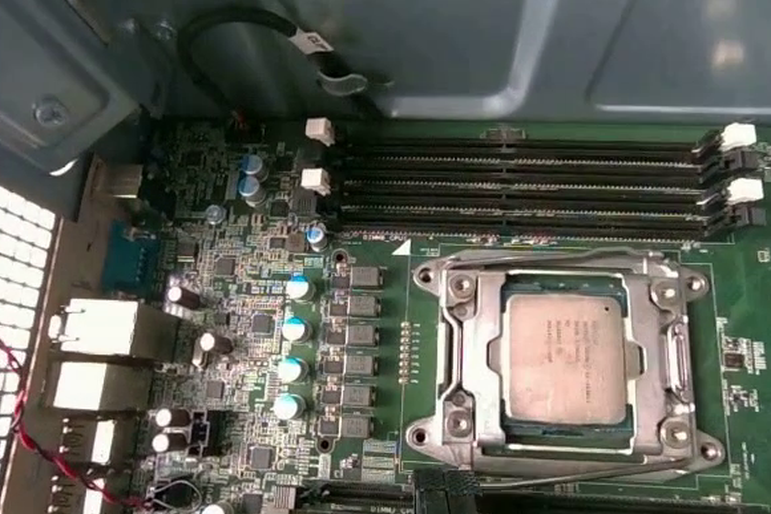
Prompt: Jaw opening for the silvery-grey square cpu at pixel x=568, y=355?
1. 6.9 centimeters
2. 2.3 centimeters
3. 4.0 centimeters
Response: 3. 4.0 centimeters

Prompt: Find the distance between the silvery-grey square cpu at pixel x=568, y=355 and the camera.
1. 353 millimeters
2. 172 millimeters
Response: 2. 172 millimeters

